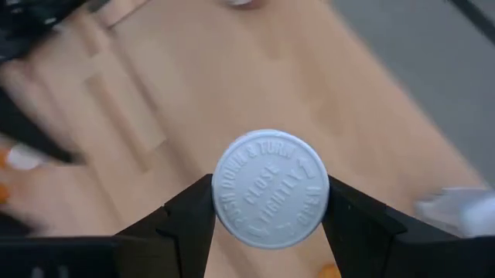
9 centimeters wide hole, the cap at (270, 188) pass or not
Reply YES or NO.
YES
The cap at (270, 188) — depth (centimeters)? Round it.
9 centimeters
